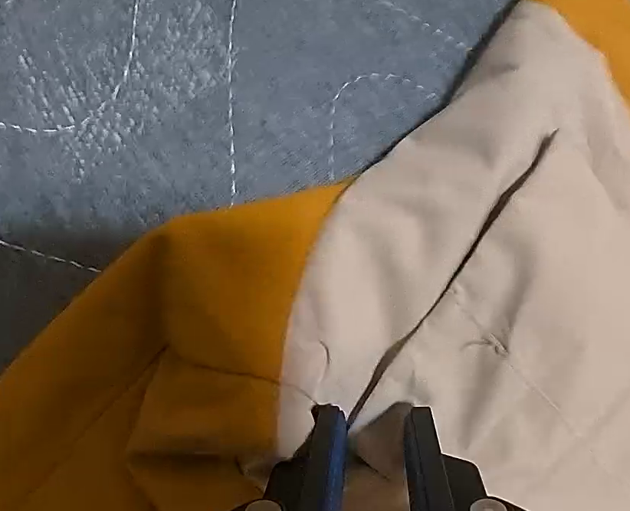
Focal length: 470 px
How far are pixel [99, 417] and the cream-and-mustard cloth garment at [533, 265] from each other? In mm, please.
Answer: Around 124 mm.
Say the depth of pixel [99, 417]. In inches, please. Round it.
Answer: It's 4 in away.
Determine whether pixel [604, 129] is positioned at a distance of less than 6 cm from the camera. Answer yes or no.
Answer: No.
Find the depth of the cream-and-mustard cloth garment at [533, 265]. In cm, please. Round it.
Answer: Estimated at 12 cm.
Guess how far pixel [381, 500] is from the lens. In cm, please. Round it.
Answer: Depth: 11 cm.
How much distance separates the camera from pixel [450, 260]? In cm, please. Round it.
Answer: About 12 cm.
